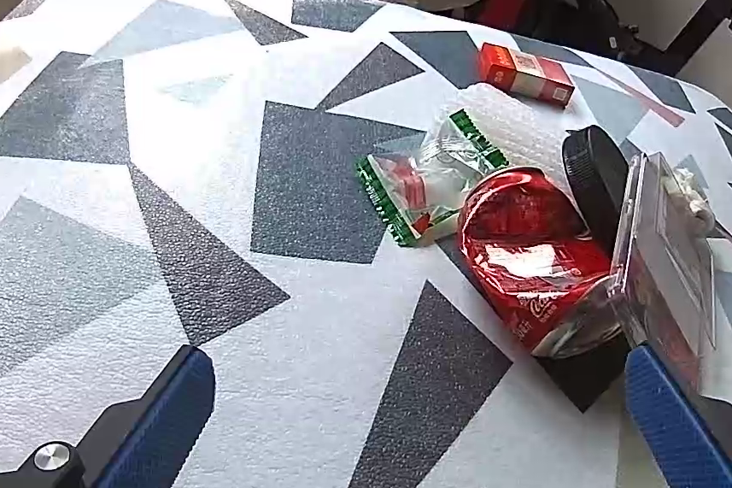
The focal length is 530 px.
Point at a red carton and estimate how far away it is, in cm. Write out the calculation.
Position in the image: (523, 74)
Edge pixels: (477, 60), (573, 91)
Size in the image = sqrt((573 - 477)^2 + (91 - 60)^2) = 101 px
Real size: about 9.8 cm
Depth = focal length * real size / size in the image = 530 * 9.8 / 101 = 51.4 cm
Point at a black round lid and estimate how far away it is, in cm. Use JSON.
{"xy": [594, 176], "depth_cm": 29.4}
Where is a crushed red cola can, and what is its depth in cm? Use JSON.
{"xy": [529, 252], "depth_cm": 26.8}
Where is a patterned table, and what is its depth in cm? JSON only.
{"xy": [95, 278], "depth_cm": 21.4}
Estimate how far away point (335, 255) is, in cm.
27.2
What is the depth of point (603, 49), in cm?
109.1
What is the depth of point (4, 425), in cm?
14.6
